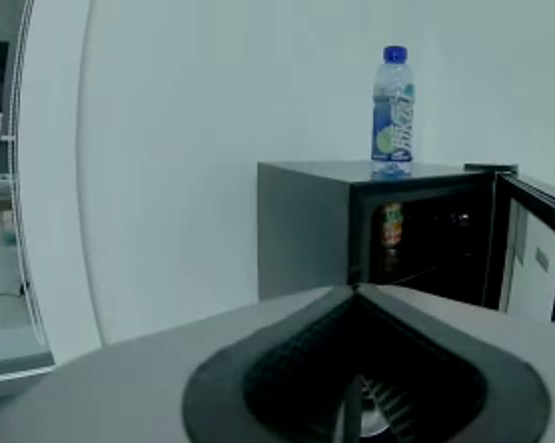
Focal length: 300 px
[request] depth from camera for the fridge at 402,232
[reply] 0.638 metres
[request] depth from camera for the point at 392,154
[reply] 0.426 metres
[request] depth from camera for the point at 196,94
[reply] 0.564 metres
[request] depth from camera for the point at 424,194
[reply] 0.405 metres
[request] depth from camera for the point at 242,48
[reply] 0.588 metres
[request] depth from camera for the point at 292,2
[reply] 0.617 metres
